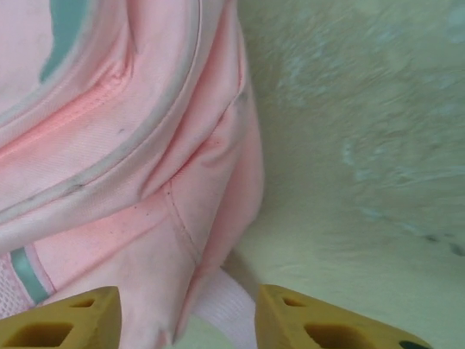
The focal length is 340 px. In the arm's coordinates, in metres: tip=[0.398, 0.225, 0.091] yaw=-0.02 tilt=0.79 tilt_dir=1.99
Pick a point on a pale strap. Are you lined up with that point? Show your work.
Pale strap: at (228, 315)
Spot straight below the gripper: (255, 284)
Error right in the image ~ -0.014 m
Error up in the image ~ -0.014 m
Image right, in the arm's axes = (cos(yaw), sin(yaw)) = (cos(-0.02), sin(-0.02)) = (1.000, -0.020)
Image up, in the arm's axes = (-sin(yaw), cos(yaw)) = (0.020, 1.000)
Move = error right * image right + error up * image up = -0.014 * (1.000, -0.020) + (-0.014) * (0.020, 1.000) = (-0.014, -0.014) m
New position = tip + move = (0.398, 0.225) + (-0.014, -0.014) = (0.384, 0.211) m
Length of the move = sqrt((-0.014)**2 + (-0.014)**2) = 0.01980 m
Lined up (within 0.02 m)? 0.01980 < 0.02, so yes
